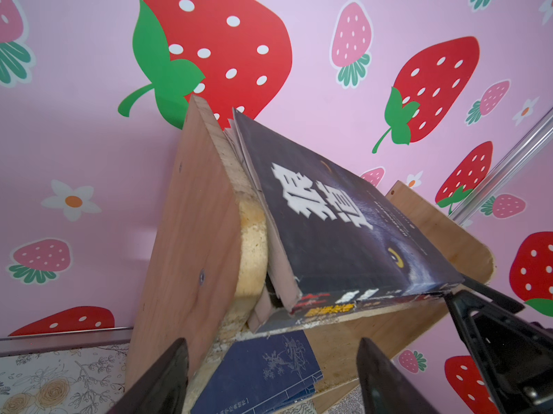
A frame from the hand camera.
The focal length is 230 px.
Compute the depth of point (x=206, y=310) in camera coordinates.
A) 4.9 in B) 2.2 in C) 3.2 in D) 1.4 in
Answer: A)
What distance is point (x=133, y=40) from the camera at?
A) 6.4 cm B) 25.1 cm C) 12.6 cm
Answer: B)
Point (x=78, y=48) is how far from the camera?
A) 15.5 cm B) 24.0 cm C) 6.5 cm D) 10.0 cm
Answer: B)
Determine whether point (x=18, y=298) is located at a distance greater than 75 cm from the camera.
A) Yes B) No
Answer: B)
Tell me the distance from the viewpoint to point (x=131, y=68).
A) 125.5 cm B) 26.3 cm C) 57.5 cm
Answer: B)
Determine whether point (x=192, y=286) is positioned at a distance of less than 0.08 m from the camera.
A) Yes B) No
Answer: B)
